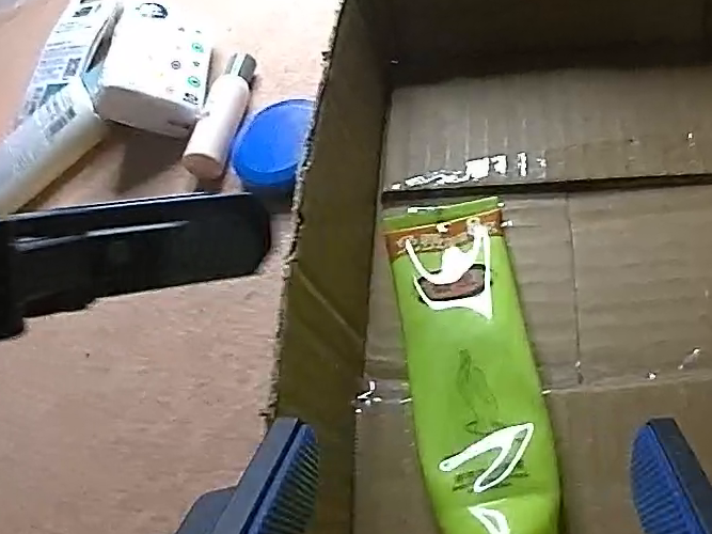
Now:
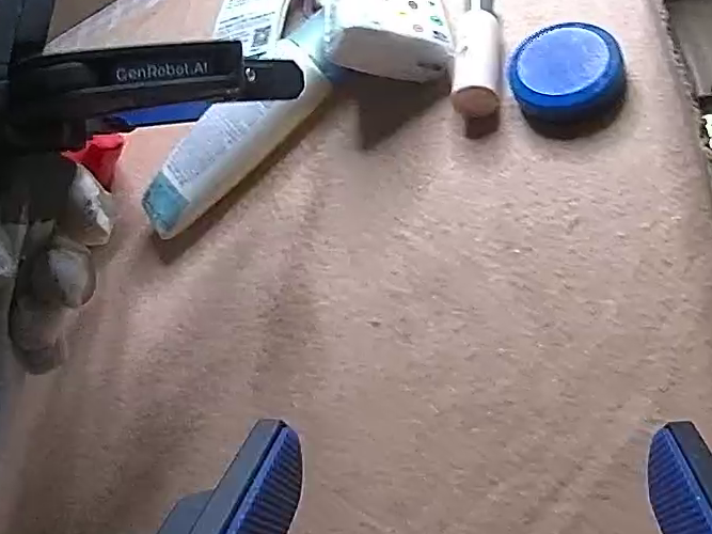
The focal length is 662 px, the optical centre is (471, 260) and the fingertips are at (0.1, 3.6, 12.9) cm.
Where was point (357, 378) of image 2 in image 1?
[63, 398]
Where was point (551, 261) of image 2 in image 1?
[219, 326]
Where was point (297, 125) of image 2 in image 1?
[74, 161]
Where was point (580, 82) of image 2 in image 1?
[283, 163]
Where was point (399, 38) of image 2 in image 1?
[152, 99]
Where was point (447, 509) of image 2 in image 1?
[108, 522]
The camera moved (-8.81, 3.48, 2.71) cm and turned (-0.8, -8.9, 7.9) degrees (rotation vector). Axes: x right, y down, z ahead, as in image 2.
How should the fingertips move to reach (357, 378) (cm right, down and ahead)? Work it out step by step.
Same point in image 1: (63, 398)
Lens distortion: too large to triangulate
Estimated depth ≈ 25.2 cm
Right of the camera = (x − centre x) × depth / focal length = (357 − 471) × 25.2 / 662 = -4.3 cm
Down from the camera = (y − centre y) × depth / focal length = (378 − 260) × 25.2 / 662 = 4.5 cm
Offset = (right, down, depth) − fingertips = (-4.3, 4.5, 25.2) − (0.1, 3.6, 12.9) = (-4.4, 0.9, 12.3) cm
Between the fingers? no
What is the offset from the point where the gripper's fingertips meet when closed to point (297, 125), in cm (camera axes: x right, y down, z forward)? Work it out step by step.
Same point in image 1: (74, 161)
Lens distortion: too large to triangulate
Estimated depth ≈ 32.2 cm
Right of the camera ≈ -8.8 cm
Down from the camera ≈ -6.8 cm
Offset = (right, down, depth) − fingertips = (-8.8, -6.8, 32.2) − (0.1, 3.6, 12.9) = (-8.9, -10.4, 19.3) cm
Between the fingers? no
